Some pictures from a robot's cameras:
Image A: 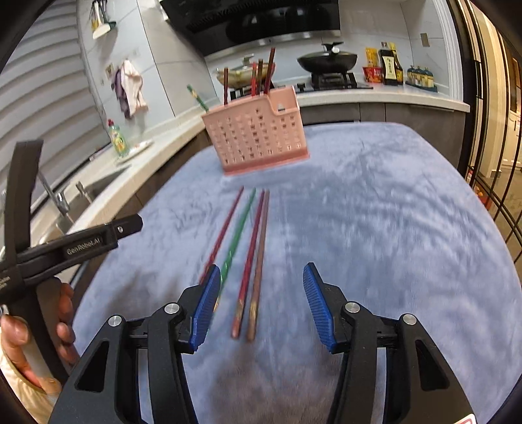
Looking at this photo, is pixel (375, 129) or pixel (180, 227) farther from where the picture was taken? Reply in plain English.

Pixel (375, 129) is farther.

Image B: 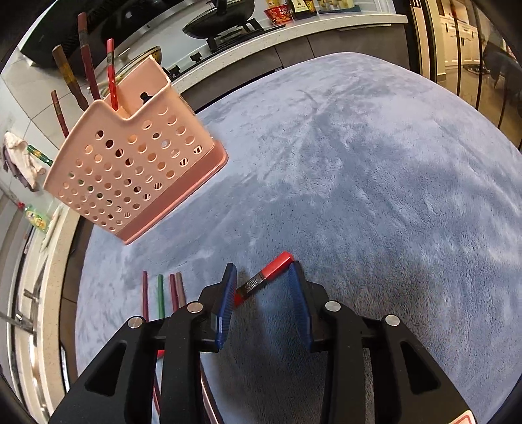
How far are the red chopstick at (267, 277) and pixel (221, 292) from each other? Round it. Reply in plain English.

4 centimeters or so.

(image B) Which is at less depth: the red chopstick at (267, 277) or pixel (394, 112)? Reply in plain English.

The red chopstick at (267, 277) is closest.

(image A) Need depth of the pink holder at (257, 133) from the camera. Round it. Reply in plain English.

It's roughly 35 centimeters from the lens.

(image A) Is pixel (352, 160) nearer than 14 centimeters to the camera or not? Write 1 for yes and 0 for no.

0

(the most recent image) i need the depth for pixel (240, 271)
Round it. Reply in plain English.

About 14 centimeters from the camera.

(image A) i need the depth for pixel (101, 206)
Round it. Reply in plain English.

Depth: 36 centimeters.

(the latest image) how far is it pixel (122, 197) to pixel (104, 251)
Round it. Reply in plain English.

Around 15 centimeters.

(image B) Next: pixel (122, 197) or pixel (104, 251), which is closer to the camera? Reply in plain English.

Pixel (122, 197) is in front.

